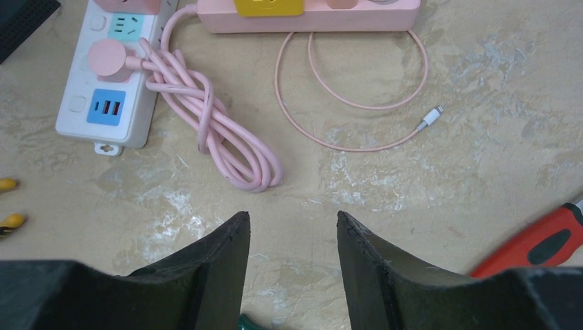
### To get to the white power strip, must the pink power block seen at (x=389, y=15) move right or left in the picture?
left

### I need the image direction: is the pink power block seen at (x=389, y=15) up or down from the white power strip in this shot?
up

### Would the gripper fingertips undershoot the pink power block seen at (x=389, y=15) given a forward move of 9.4 cm? Answer yes or no.
yes

### If the camera-carrying gripper advances 8 cm, do the fingertips travel past the point even with the white power strip? Answer yes or no.
no

